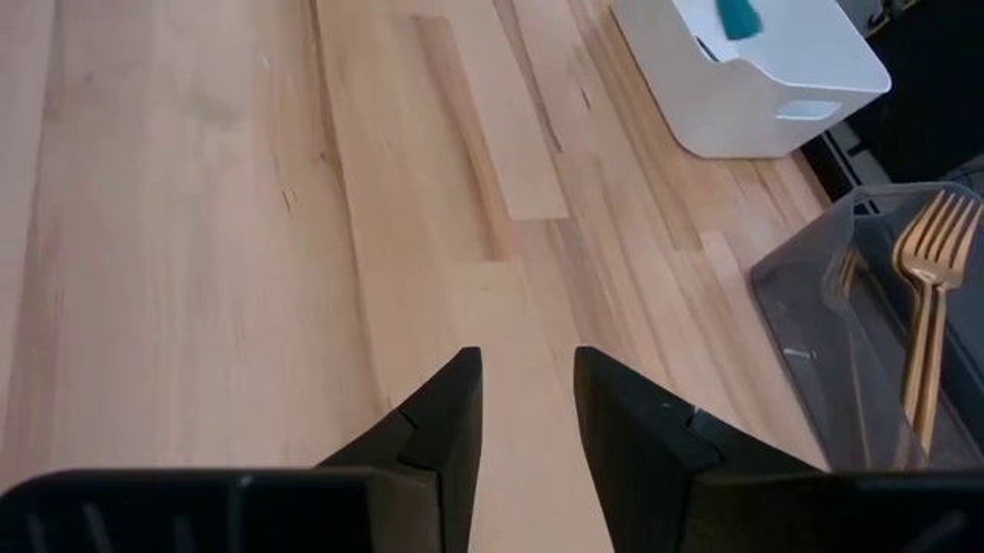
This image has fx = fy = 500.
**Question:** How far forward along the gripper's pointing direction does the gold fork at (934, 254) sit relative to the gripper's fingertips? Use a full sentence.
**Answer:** Depth-wise, along the approach, the gold fork at (934, 254) lies in front of the fingers by 8.3 inches.

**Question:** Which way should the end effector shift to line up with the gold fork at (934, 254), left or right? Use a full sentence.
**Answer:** With the gripper as reference, the gold fork at (934, 254) sits to the right.

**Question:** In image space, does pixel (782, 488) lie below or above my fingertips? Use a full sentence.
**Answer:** In the picture, pixel (782, 488) is below the fingertips.

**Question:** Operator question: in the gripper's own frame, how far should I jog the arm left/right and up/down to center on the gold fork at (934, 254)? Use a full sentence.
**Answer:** In the gripper's frame, pointing the fingers straight at the gold fork at (934, 254) calls for a shift of 10.9 inches right and 1.6 inches down.

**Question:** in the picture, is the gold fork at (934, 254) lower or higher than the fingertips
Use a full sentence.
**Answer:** The gold fork at (934, 254) is higher in the picture.

